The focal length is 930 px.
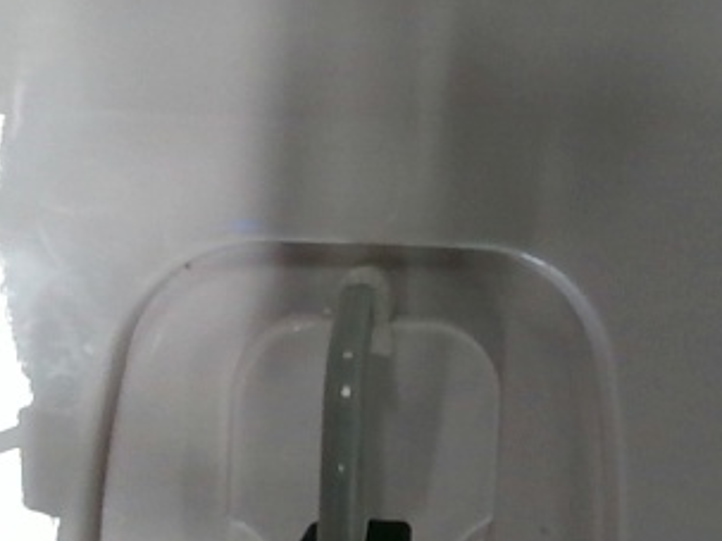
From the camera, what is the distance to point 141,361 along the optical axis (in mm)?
180

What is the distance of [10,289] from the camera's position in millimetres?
176

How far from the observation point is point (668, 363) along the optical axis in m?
0.185

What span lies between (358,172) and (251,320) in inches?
1.40

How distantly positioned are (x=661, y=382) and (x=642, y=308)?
1.6 cm

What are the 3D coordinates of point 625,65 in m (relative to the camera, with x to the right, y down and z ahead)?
(0.052, -0.041, 0.178)

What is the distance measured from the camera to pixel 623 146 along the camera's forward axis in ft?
0.592

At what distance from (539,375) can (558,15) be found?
0.072 metres

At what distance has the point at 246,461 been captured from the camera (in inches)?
7.25

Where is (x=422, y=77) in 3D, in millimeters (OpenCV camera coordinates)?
(12, -38, 178)

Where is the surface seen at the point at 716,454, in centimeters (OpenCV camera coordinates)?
(7.3, 3.7, 18.7)

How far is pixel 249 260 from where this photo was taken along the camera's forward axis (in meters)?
0.180

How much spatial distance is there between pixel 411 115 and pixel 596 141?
0.037m

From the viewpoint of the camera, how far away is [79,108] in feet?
0.569

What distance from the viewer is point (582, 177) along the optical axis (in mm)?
181

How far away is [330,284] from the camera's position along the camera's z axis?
183mm

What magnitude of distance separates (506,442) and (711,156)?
0.232ft
